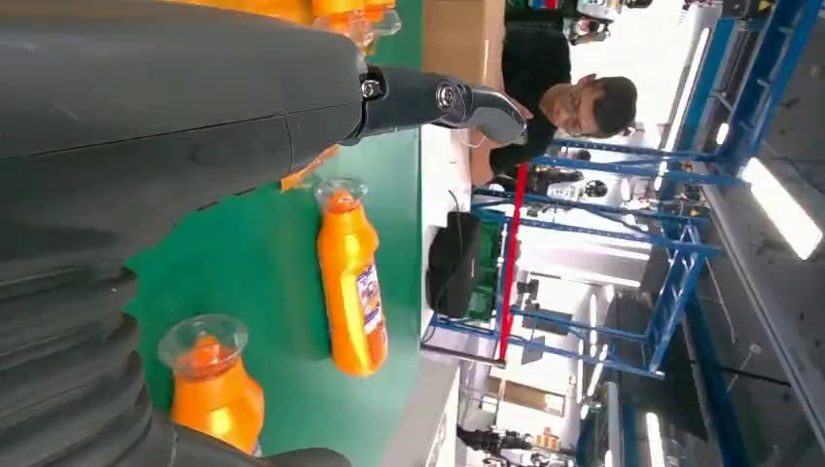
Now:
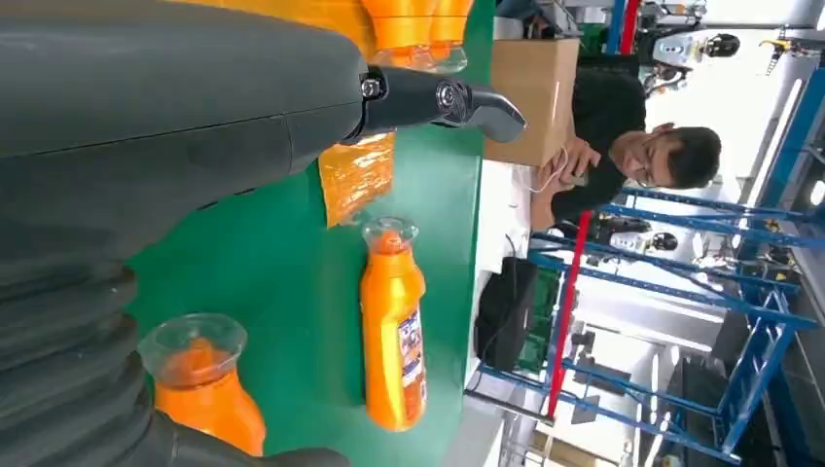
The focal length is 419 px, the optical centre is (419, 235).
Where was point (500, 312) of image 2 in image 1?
[448, 265]
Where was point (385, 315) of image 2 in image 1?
[343, 270]
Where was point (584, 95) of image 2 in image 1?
[513, 51]
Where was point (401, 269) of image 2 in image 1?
[354, 226]
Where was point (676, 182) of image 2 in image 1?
[601, 129]
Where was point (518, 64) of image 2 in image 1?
[448, 23]
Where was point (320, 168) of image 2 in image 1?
hidden
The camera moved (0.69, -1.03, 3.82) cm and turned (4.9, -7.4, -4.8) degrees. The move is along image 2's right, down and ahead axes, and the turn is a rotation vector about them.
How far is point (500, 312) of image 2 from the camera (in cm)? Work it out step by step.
Match in image 1: (448, 265)
Lens distortion: small
Corrected for the turn = (448, 265) rotated by (-4.9, 7.4, 4.8) degrees = (499, 307)
Shift in y = 307 - 312 = -5 px, too small to triangulate
Estimated depth ≈ 99.9 cm
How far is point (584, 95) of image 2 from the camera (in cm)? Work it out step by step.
Match in image 1: (513, 51)
Lens distortion: small
Corrected for the turn = (513, 51) rotated by (-4.9, 7.4, 4.8) degrees = (582, 97)
Shift in x = 582 - 584 = -2 px, too small to triangulate
Estimated depth ≈ 135.9 cm
